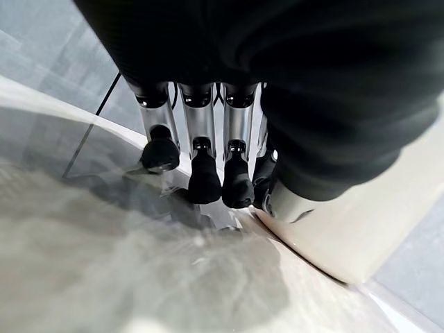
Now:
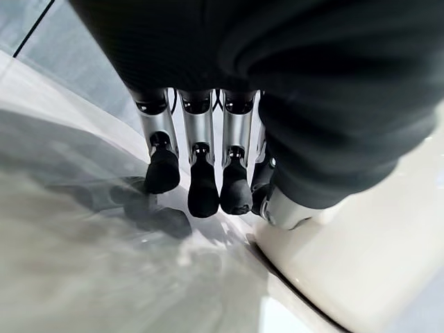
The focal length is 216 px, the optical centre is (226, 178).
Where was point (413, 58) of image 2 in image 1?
on the gripper
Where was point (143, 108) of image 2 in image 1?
on the gripper
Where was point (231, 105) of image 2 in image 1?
on the gripper
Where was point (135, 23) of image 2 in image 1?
on the gripper
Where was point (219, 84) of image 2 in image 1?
on the gripper
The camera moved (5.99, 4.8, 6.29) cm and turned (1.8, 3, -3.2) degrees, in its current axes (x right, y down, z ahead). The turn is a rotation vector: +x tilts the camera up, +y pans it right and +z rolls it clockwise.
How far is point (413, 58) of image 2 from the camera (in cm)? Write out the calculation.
Same point in image 1: it moves with the camera, so can't triangulate
Estimated depth ≈ 4.1 cm
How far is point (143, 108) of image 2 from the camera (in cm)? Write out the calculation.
Same point in image 1: it moves with the camera, so can't triangulate
Estimated depth ≈ 11.6 cm
